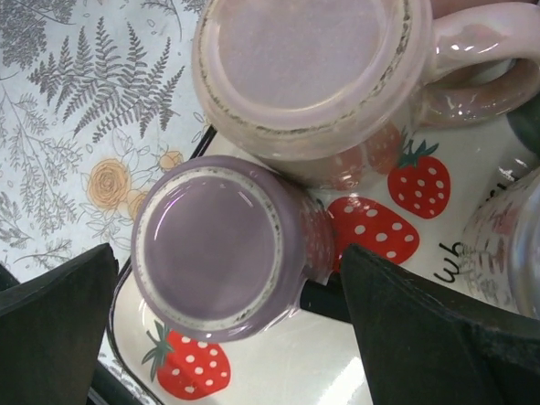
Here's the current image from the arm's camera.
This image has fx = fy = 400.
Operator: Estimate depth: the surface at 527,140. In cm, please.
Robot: 21.3 centimeters
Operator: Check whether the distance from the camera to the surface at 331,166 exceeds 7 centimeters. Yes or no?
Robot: yes
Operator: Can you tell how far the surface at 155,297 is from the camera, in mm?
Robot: 173 millimeters
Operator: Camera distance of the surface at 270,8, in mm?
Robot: 141 millimeters
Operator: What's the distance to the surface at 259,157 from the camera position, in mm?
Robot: 148 millimeters
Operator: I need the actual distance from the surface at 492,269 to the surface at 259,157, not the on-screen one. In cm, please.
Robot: 8.8 centimeters
